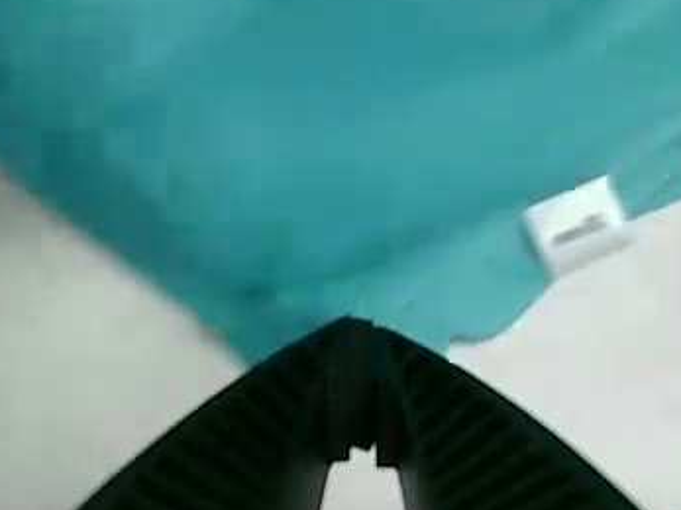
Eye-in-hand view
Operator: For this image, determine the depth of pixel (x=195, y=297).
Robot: about 16.5 centimetres
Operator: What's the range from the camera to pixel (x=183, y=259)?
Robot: about 16.0 centimetres
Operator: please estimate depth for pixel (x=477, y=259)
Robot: about 16.4 centimetres
